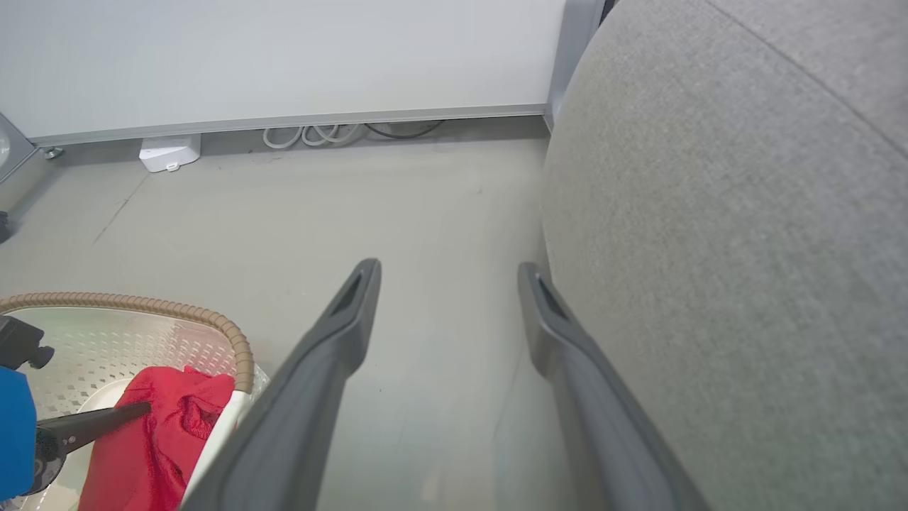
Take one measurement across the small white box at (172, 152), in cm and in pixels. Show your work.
Physical size ≈ 10.1 cm
Edge pixels: (139, 156), (200, 150)
Apparent size = √((200 - 139)² + (156 - 150)²) = 61 px
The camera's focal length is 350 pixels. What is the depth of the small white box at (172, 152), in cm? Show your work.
Depth = focal length · physical size / apparent size = 350 · 10.1 / 61 = 58.0 cm
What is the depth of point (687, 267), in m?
0.135
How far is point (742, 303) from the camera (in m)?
0.110
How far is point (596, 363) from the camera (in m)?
0.070
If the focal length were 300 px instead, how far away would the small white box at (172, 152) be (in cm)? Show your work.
Depth = focal length · physical size / apparent size = 300 · 10.1 / 61 = 49.7 cm
